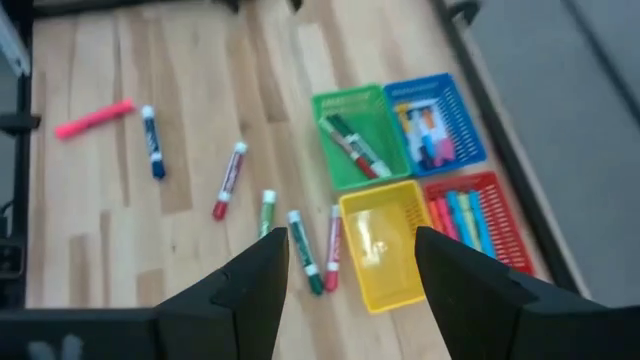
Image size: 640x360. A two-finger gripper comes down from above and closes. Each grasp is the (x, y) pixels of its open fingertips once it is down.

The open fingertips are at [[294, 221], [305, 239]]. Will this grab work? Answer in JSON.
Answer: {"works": false, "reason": "too_narrow"}

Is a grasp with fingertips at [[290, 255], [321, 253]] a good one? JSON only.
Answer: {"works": true}

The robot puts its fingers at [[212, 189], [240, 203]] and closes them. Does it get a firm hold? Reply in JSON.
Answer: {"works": true}

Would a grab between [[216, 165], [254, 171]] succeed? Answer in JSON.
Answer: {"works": true}

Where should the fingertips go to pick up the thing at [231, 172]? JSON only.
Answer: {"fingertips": [[217, 178], [242, 184]]}

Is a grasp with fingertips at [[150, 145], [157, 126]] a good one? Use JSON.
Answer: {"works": false, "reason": "too_narrow"}

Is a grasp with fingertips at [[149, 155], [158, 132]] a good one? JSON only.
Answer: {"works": false, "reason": "finger_hits_object"}

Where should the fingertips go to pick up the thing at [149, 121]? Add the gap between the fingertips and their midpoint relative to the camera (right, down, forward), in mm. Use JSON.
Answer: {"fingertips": [[140, 146], [166, 140]], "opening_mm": 40, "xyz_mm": [-258, -59, 500]}

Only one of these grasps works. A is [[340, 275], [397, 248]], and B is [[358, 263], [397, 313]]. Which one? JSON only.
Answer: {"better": "B", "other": "off_balance"}

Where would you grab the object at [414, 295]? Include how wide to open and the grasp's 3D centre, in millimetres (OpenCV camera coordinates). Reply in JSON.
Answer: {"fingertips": [[383, 319], [387, 288]], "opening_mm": 39, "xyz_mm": [84, 157, 419]}

